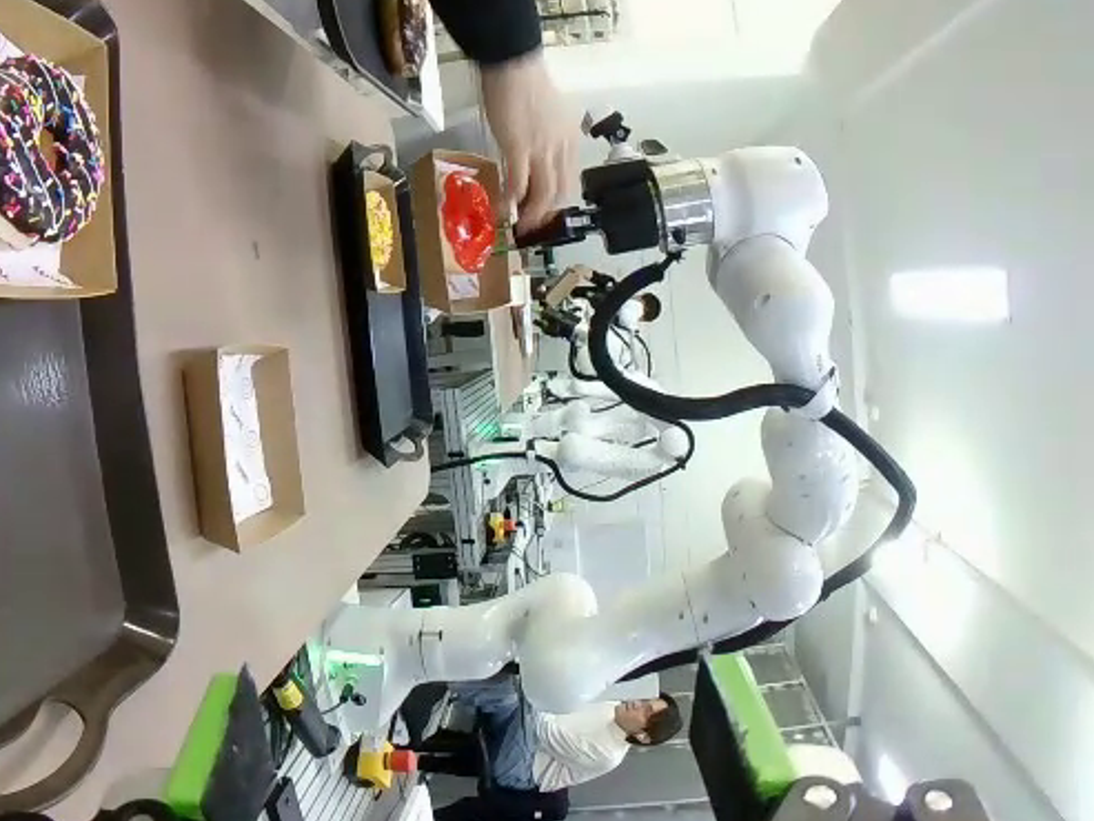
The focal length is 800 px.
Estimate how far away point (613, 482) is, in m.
2.88
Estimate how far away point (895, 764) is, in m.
3.50
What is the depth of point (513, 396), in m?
2.84
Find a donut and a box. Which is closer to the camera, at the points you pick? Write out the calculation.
Donut: at (32, 196), depth ≈ 31.4 cm
Box: at (214, 427), depth ≈ 52.3 cm
Compare the depths: 31.4 < 52.3
Answer: donut
